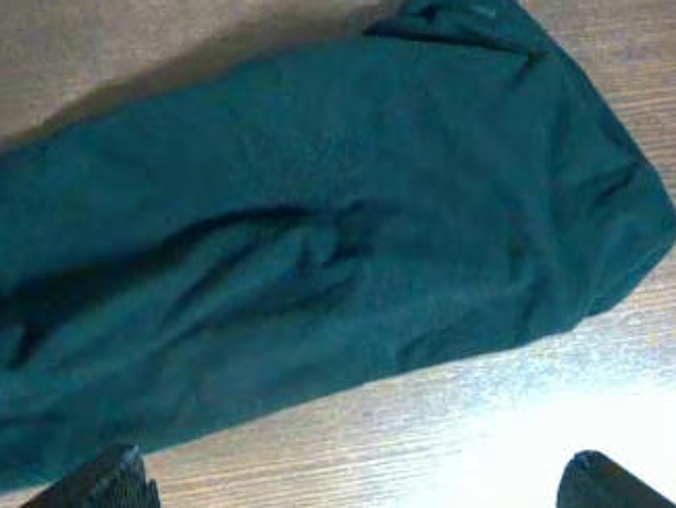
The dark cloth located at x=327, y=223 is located 19.2 centimetres from the end effector's fingertips.
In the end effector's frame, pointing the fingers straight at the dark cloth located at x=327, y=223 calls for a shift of 1.3 centimetres left and 4.2 centimetres down.
